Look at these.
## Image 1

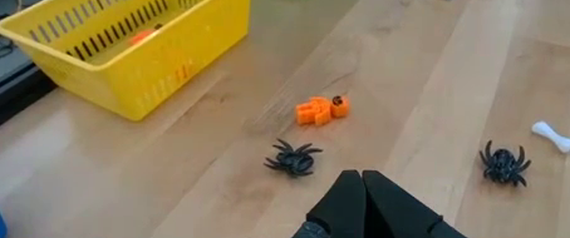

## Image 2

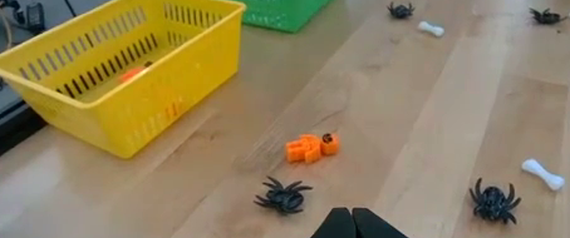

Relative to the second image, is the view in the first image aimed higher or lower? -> lower
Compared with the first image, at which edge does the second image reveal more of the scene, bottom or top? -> top
